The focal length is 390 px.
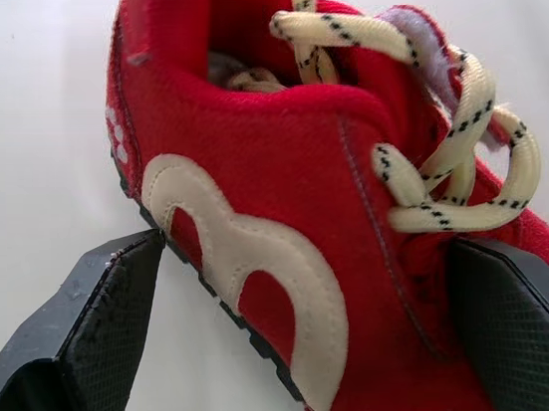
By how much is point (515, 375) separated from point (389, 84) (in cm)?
5.7

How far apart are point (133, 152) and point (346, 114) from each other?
5.7 centimetres

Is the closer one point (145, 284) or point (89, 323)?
point (89, 323)

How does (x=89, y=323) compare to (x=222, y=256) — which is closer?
(x=89, y=323)

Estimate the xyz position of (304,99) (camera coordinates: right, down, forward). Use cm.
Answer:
(0.5, -1.8, 6.9)

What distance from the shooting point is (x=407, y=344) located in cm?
8.0

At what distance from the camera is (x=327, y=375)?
8.2 cm

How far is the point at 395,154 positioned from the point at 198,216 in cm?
4.2

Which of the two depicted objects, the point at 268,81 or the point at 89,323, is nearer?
the point at 89,323

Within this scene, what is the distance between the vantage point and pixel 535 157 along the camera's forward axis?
0.242ft

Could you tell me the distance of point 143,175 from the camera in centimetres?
9.6

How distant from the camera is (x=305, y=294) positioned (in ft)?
0.255

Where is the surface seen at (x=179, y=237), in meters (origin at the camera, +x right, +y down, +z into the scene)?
(-0.023, 0.008, 0.095)

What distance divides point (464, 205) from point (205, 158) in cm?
5.3

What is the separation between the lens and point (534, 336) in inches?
2.52

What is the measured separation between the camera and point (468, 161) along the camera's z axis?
7.9 centimetres

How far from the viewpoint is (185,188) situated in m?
0.084

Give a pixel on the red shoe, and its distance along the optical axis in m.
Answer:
(272, 172), 0.073 m
